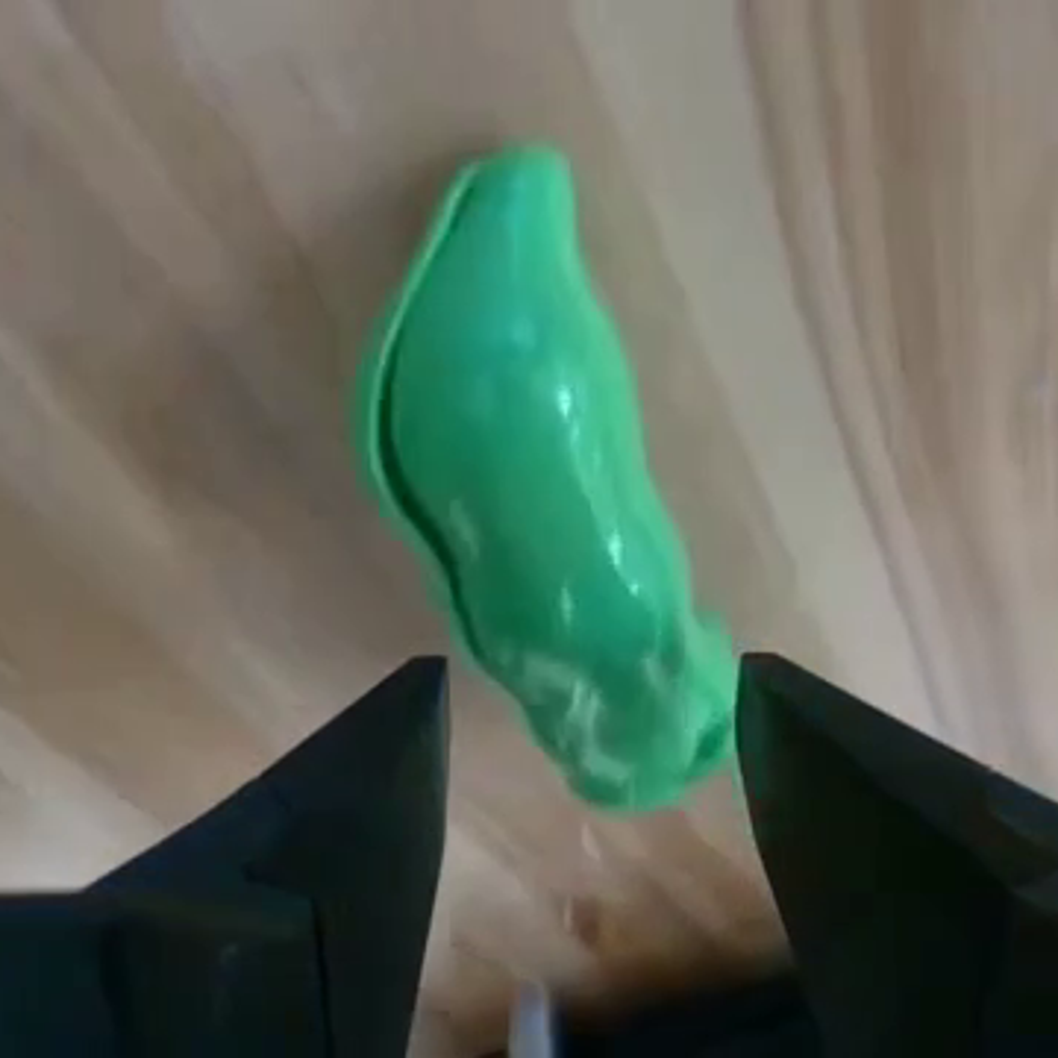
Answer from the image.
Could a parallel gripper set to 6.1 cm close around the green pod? Yep.
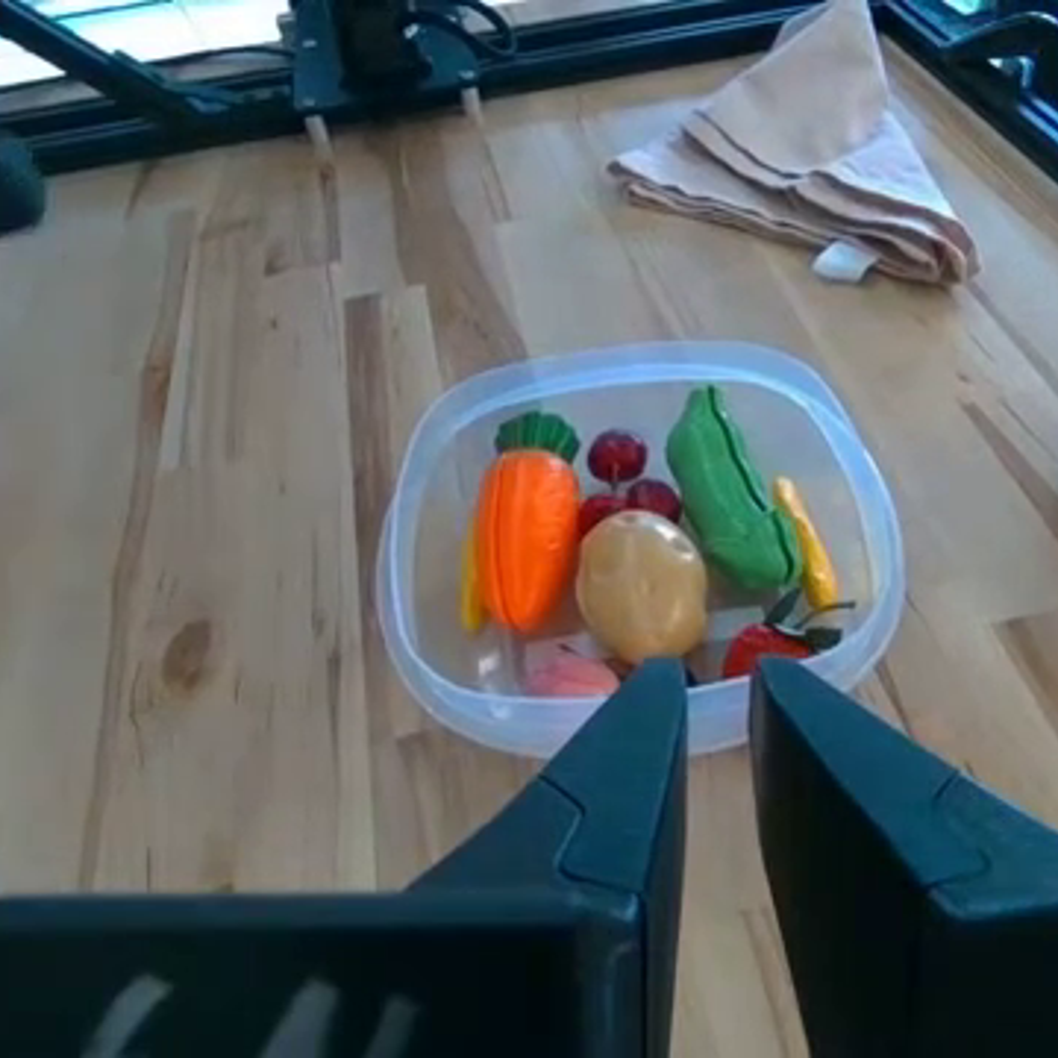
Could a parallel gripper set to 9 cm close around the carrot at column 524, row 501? Yep.
